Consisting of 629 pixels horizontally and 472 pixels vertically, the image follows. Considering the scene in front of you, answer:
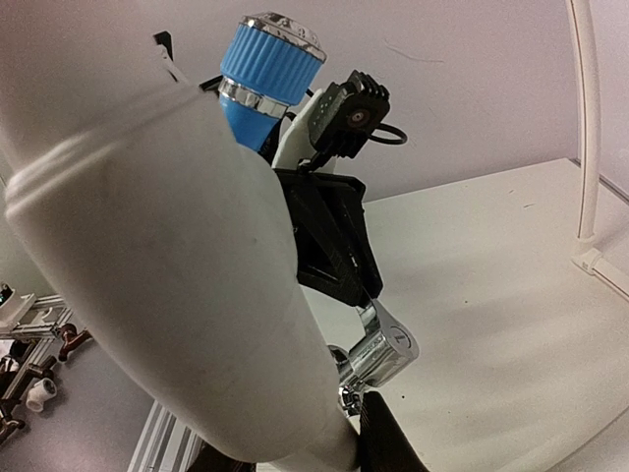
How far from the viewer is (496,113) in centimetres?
60.9

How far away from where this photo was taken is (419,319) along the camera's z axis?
16.08 inches

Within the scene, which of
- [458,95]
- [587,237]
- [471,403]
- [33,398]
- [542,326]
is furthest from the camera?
[458,95]

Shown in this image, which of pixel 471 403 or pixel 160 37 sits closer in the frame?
pixel 471 403

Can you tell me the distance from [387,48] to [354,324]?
0.500m

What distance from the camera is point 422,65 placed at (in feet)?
1.894

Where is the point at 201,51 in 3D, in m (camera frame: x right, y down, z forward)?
(-0.211, -0.370, 0.588)

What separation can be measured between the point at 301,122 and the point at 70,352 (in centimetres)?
67.2

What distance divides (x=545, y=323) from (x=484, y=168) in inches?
17.63

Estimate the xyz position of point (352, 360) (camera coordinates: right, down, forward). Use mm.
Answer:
(26, 72, 188)

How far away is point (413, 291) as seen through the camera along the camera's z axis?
0.454m

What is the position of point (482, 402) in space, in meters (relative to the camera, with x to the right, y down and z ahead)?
(0.176, 0.167, 0.283)

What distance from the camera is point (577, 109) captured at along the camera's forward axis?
1.874 feet

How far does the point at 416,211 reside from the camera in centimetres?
62.3

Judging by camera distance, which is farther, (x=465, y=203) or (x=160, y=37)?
(x=465, y=203)

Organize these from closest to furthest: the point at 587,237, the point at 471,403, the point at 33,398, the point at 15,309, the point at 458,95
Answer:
the point at 471,403 → the point at 587,237 → the point at 33,398 → the point at 458,95 → the point at 15,309

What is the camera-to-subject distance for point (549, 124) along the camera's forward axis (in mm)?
602

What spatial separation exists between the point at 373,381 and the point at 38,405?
612mm

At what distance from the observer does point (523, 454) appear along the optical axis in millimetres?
219

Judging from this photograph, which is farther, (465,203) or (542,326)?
(465,203)

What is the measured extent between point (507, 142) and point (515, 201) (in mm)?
176

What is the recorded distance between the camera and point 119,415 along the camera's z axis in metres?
0.393

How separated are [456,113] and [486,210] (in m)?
0.218
